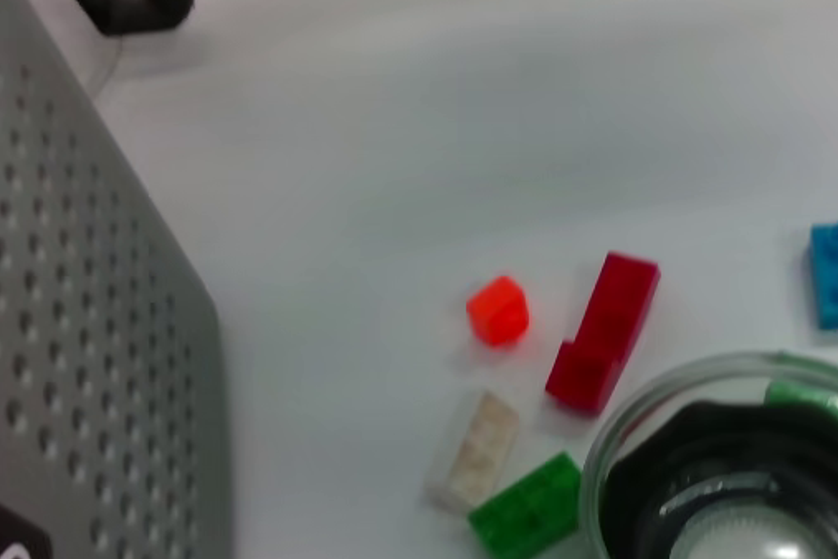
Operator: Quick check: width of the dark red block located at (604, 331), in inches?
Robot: 0.7 inches
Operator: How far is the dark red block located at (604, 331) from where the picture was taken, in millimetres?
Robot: 288 millimetres
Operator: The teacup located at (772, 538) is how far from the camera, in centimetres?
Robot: 25.4 centimetres
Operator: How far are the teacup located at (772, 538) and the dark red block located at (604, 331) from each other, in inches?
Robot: 2.9 inches
